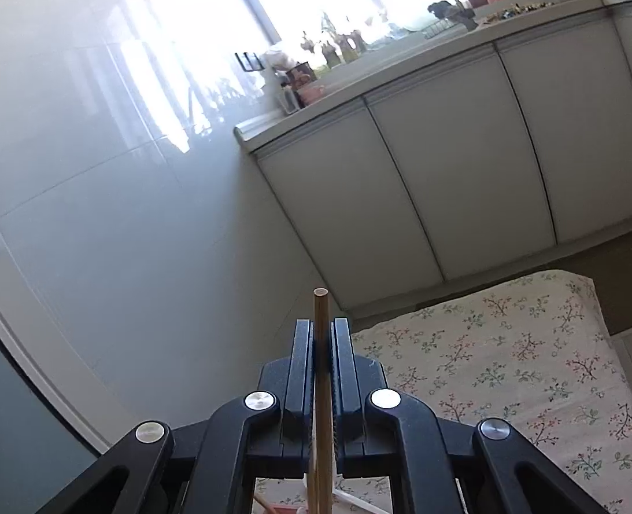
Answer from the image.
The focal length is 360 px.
**Question:** what is distance between the spot @ (320, 312) and the floral cloth @ (517, 369)
In cm, please. Just the number.
**Answer:** 47.0

**Question:** Tell me the distance from the camera to the spot @ (320, 312). In cm, please. Just the number.
**Answer:** 12.1

**Question:** Give me the range from the camera to the glossy wall @ (102, 138). In cm, please. Just the number.
**Answer:** 62.6

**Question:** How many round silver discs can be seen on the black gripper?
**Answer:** There are four round silver discs on it.

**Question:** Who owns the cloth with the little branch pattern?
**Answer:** The photo can't tell me that.

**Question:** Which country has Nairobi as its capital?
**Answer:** Kenya

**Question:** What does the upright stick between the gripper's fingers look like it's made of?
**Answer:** It looks like wood.

**Question:** Please report the distance between the lens and the spot @ (362, 503). In cm, please. Just the number.
**Answer:** 39.4

